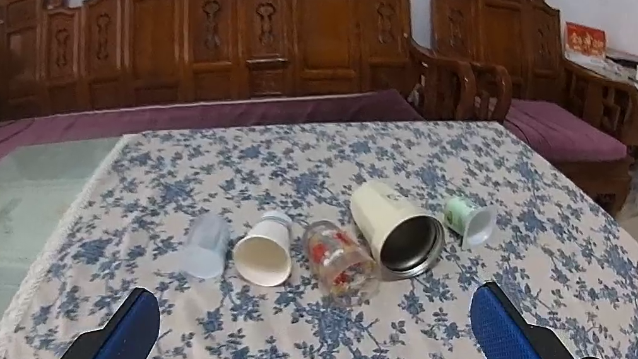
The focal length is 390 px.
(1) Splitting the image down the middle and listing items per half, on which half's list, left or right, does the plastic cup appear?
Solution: left
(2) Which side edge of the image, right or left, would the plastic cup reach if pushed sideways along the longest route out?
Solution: right
